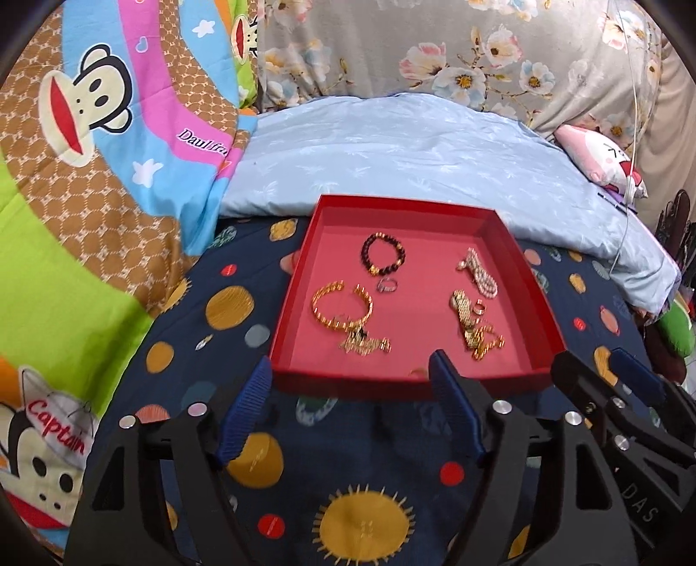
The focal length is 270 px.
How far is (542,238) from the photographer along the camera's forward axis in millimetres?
337

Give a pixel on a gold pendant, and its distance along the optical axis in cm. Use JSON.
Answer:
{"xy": [363, 344], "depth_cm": 23.4}

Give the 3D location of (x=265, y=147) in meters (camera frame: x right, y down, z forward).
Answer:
(-0.179, -0.291, 0.505)

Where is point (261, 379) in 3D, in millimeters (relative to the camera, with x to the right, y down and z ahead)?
(-35, 38, 97)

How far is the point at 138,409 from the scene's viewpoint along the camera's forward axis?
0.564 feet

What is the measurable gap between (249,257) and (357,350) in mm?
186

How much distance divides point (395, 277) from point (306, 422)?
0.18 metres

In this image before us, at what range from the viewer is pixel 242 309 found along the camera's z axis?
0.26m

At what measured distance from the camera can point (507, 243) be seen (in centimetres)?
28.4

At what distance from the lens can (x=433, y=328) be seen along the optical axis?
24.7 centimetres

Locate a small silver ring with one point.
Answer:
(387, 285)

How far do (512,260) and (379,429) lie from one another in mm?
237

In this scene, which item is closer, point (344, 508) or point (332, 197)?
point (344, 508)

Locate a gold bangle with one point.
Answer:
(342, 305)

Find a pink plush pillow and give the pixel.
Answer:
[600,161]

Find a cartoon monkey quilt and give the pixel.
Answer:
(109, 153)

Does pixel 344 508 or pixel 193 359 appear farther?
pixel 193 359

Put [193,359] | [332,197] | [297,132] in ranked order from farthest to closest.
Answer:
[297,132]
[332,197]
[193,359]

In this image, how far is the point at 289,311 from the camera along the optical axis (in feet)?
0.71

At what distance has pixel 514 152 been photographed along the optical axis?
2.067 ft

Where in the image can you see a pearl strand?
(481, 274)

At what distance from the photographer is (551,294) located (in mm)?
277

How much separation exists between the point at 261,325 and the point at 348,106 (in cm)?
86.0
